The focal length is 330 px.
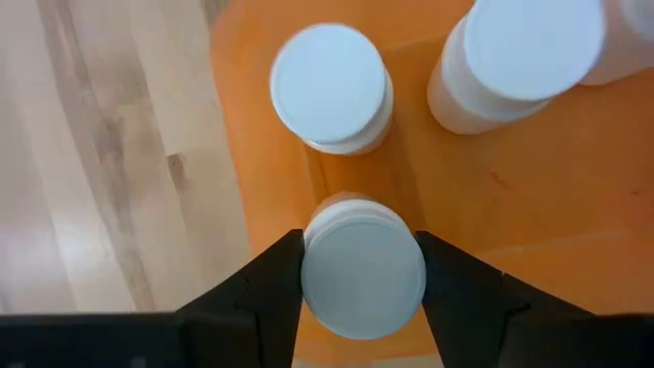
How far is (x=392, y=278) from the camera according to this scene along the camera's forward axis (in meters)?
0.098

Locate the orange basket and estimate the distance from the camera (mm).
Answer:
(531, 215), 166 mm

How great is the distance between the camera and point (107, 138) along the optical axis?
0.203 m

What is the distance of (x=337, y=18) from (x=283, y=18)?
2.9 cm

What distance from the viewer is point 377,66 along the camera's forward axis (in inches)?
3.83

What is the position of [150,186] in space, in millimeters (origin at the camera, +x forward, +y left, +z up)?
(201, 109, 0)

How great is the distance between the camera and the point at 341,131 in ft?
0.328

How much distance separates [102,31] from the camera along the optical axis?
19.8 centimetres

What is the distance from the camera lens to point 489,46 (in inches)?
3.58

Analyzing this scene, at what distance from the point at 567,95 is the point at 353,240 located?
0.135 meters

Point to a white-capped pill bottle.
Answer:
[363,278]

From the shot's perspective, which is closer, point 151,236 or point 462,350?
point 462,350

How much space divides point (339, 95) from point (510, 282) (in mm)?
66

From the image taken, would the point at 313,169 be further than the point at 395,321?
Yes

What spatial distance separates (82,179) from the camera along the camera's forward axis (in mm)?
208

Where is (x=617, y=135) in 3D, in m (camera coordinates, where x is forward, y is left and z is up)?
(0.156, -0.138, 0.025)

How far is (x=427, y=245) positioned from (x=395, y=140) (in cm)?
8.7

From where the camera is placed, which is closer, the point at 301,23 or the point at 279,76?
the point at 279,76

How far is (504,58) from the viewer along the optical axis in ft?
0.297
